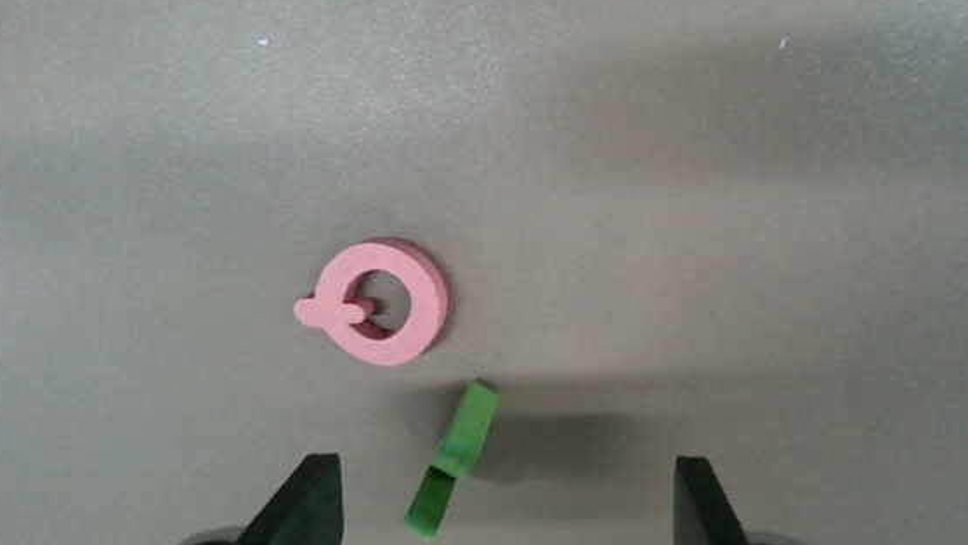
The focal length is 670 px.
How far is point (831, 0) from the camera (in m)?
0.148
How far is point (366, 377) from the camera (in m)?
0.184
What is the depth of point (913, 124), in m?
0.152
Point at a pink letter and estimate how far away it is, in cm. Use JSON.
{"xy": [385, 302], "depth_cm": 17.8}
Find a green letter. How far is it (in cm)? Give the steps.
Location: (453, 459)
Edges: (418, 535), (489, 388)
Size in the image = √((489 − 418)² + (535 − 388)²) = 163 px
Actual size ≈ 3.9 cm
Distance from the camera = focal length × actual size / size in the image = 670 × 3.9 / 163 = 16.0 cm
